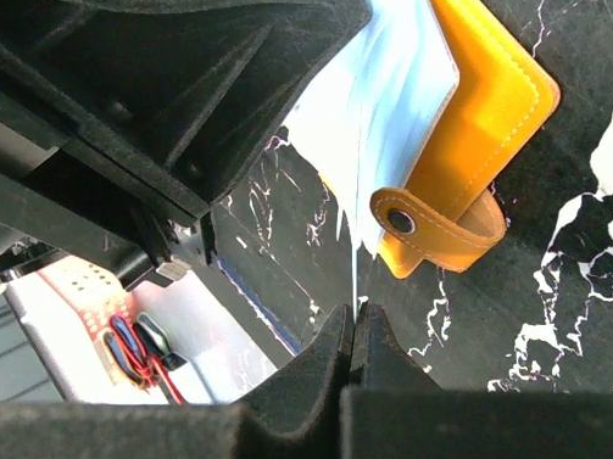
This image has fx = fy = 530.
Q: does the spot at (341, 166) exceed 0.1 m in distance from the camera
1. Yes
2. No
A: 1
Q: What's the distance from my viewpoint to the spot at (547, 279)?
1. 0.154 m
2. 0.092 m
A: 1
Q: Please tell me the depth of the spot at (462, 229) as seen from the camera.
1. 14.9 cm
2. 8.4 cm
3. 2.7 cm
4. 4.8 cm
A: 1
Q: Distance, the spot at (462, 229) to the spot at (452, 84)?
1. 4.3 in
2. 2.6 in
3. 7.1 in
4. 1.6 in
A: 4
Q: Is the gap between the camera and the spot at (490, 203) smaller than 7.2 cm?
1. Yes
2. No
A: 2
